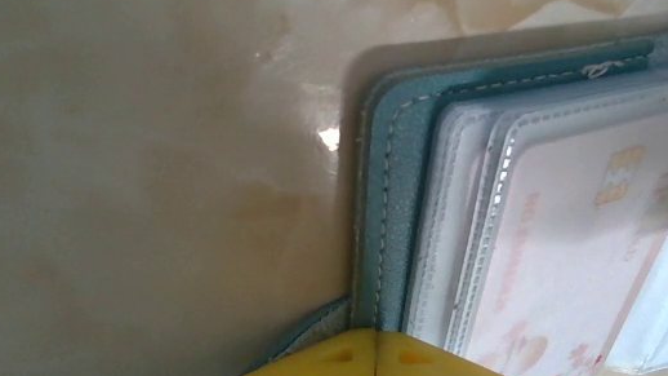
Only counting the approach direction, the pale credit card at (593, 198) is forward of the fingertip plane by 1.0cm.
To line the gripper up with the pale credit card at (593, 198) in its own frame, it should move 3.9cm right and 2.8cm up.
